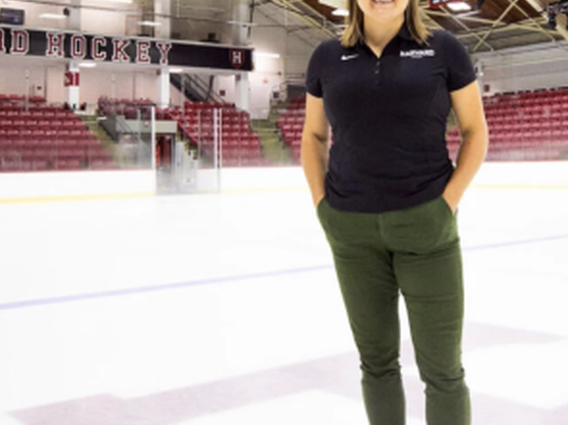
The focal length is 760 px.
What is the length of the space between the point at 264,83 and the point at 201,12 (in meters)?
4.11

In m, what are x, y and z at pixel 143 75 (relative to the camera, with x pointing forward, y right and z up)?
(33.24, -5.85, 5.87)

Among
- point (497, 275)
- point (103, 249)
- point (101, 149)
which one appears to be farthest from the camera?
point (101, 149)

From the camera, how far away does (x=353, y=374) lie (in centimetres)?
344

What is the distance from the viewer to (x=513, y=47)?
1213 inches

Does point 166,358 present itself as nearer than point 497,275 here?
Yes

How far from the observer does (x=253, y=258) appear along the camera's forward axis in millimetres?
7546

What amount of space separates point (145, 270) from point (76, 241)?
2.80 meters

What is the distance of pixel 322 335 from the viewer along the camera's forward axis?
418 centimetres

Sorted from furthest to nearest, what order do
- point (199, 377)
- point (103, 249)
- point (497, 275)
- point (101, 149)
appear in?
point (101, 149)
point (103, 249)
point (497, 275)
point (199, 377)

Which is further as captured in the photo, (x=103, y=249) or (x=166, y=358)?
(x=103, y=249)

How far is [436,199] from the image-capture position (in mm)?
1898

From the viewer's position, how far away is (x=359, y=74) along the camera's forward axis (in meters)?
1.97

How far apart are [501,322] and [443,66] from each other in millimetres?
2654

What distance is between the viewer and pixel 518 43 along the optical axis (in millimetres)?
30435

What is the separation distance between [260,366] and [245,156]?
18954 mm

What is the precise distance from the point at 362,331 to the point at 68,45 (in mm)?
27149

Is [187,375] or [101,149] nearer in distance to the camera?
[187,375]

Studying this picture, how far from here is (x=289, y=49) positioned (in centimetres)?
3479

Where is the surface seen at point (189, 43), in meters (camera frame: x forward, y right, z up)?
(30.09, -3.60, 6.64)

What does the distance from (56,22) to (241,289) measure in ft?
90.8

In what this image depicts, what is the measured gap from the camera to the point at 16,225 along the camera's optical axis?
471 inches

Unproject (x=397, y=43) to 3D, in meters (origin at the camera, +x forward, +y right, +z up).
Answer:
(1.99, 0.30, 0.45)
